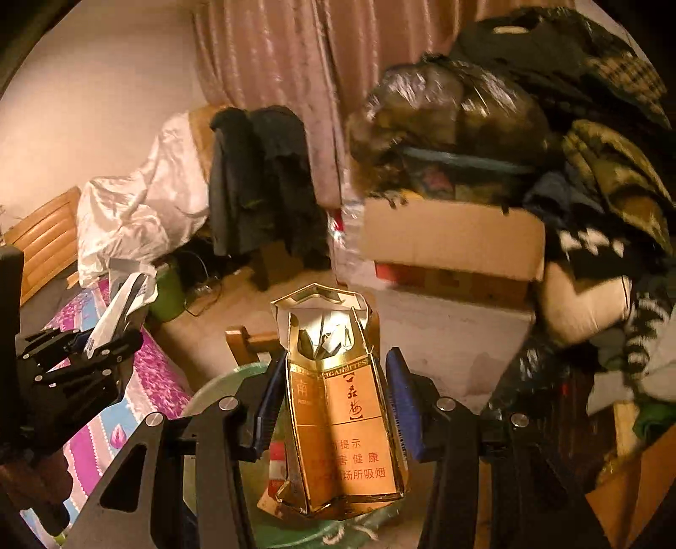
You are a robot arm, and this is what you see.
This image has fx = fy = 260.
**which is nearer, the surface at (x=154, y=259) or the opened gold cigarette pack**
the opened gold cigarette pack

